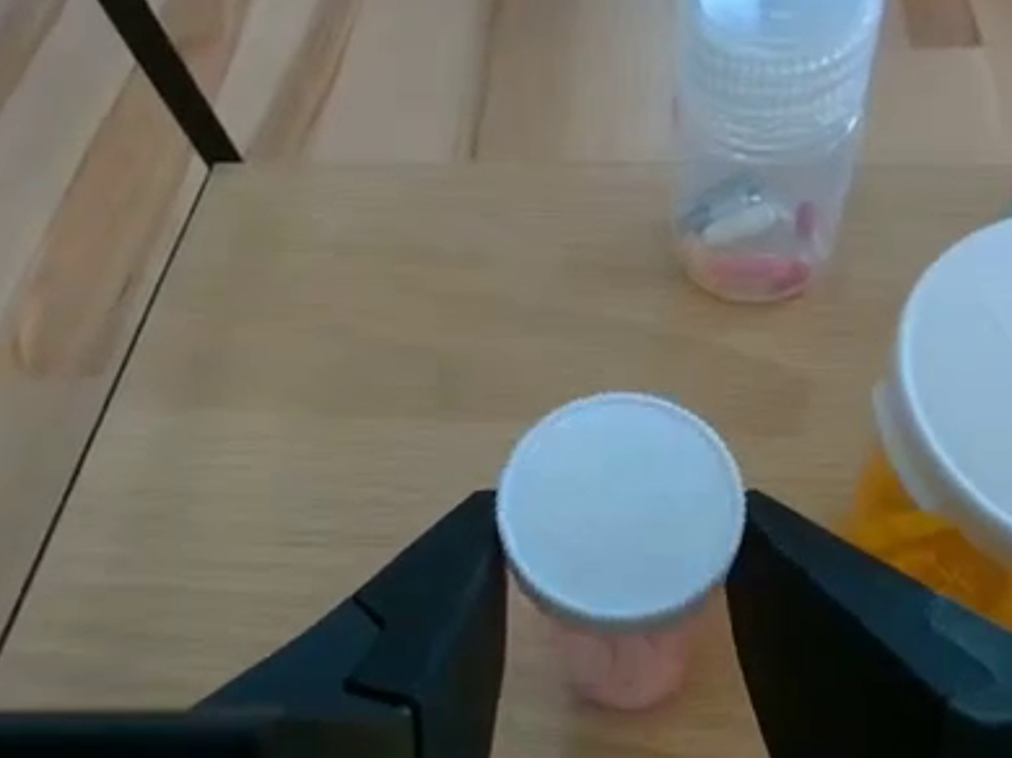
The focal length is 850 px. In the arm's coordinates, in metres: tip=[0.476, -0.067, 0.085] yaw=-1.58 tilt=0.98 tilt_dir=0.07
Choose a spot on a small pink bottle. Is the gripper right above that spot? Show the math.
Small pink bottle: at (621, 549)
Going straight down, the gripper lands at: (638, 544)
Offset right in the image ≈ -0.002 m
Offset up in the image ≈ -0.010 m
Image right, in the arm's axes = (cos(yaw), sin(yaw)) = (cos(-1.58), sin(-1.58)) = (-0.009, -1.000)
Image up, in the arm's axes = (-sin(yaw), cos(yaw)) = (1.000, -0.009)
Move = offset right · image right + offset up · image up = -0.002 · (-0.009, -1.000) + (-0.010) · (1.000, -0.009) = (-0.010, 0.002) m
New position = tip + move = (0.476, -0.067) + (-0.010, 0.002) = (0.466, -0.065) m
Length of the move = √((-0.010)² + 0.002²) = 0.010 m
Lined up (within 0.02 m)? 0.010 < 0.02, so yes
